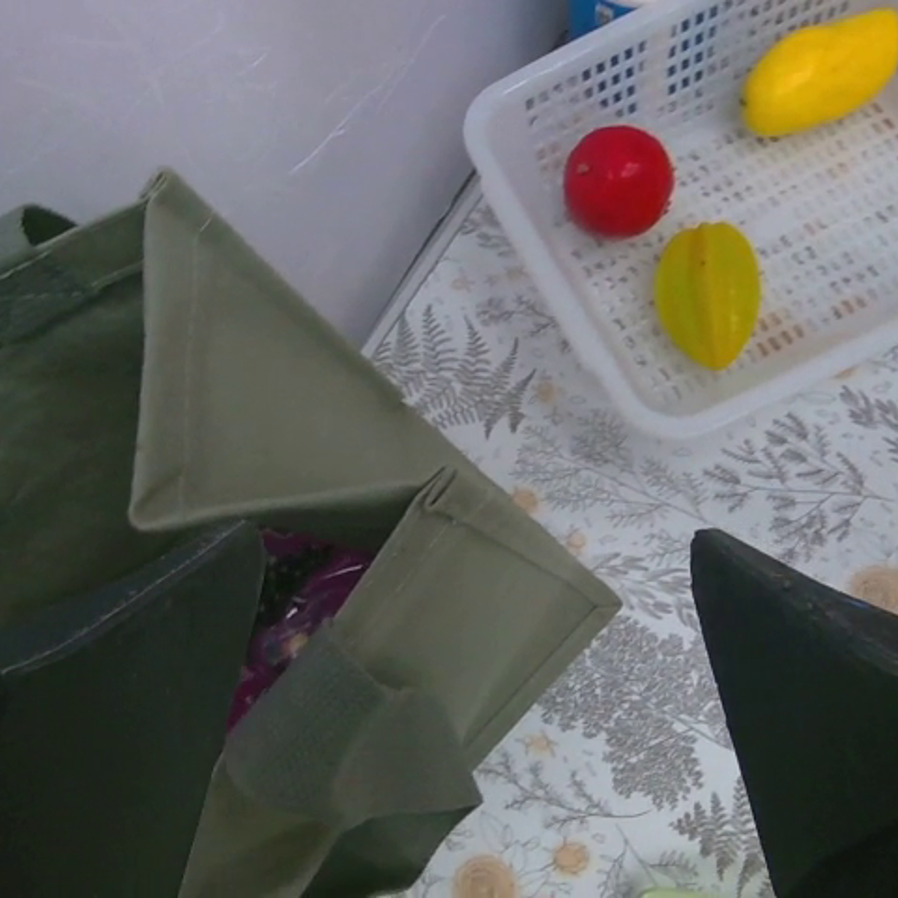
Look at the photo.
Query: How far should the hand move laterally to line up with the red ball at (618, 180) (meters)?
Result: Right 0.088 meters.
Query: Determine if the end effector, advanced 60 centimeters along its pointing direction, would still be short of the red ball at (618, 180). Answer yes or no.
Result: No.
